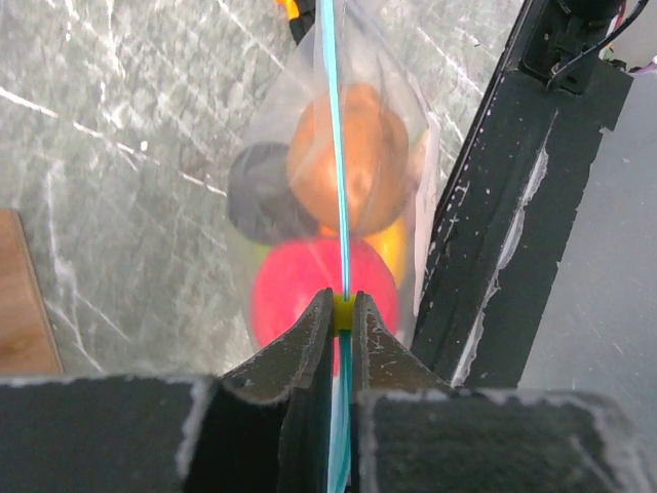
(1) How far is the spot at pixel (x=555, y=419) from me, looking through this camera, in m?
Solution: 0.031 m
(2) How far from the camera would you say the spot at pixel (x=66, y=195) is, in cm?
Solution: 38.6 cm
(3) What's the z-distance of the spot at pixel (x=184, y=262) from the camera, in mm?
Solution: 380 mm
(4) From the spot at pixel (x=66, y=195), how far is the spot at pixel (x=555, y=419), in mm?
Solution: 428 mm
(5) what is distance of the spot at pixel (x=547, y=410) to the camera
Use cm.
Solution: 3.1 cm
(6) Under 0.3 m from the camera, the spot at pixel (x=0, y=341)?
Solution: No
